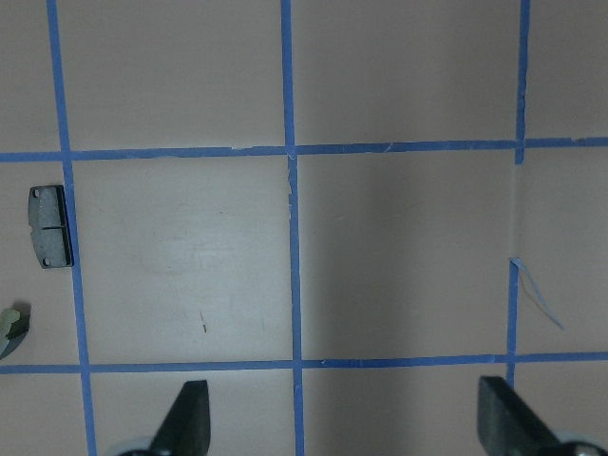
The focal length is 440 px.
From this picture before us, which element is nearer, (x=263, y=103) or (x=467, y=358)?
(x=263, y=103)

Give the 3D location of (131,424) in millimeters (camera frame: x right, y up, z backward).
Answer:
(-202, -224, -507)

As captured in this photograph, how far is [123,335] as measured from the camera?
0.492 metres

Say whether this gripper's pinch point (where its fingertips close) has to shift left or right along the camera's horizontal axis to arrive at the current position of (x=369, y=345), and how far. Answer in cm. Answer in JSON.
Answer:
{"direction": "right", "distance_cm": 5.8}

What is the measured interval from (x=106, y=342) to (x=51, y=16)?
0.349 m

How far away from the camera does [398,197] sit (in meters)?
0.472

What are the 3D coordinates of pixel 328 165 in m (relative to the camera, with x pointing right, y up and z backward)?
(0.023, 0.068, -0.467)

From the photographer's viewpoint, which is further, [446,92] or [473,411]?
[473,411]

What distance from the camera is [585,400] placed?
0.503m

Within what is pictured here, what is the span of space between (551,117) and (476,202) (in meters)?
0.117

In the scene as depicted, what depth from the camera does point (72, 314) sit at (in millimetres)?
489

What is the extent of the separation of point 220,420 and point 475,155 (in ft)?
1.341

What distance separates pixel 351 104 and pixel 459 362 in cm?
30.9

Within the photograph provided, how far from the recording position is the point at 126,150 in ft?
1.527

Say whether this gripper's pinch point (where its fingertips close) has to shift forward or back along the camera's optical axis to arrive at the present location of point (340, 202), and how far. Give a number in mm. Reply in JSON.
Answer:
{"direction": "forward", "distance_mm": 312}

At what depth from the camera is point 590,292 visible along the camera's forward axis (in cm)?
48.6

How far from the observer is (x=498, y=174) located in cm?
46.8

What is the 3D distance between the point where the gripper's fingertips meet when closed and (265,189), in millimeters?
331

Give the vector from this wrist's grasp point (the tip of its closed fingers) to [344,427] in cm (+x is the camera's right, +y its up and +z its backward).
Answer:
(3.1, -17.1, -34.7)

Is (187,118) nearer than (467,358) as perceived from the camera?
Yes

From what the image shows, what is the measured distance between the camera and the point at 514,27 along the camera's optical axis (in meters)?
0.449

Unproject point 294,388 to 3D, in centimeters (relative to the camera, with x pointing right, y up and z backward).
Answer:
(-1.4, -18.0, -50.0)

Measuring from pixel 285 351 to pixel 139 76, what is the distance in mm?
334

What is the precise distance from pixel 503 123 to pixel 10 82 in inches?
20.32

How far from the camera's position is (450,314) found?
19.25 inches
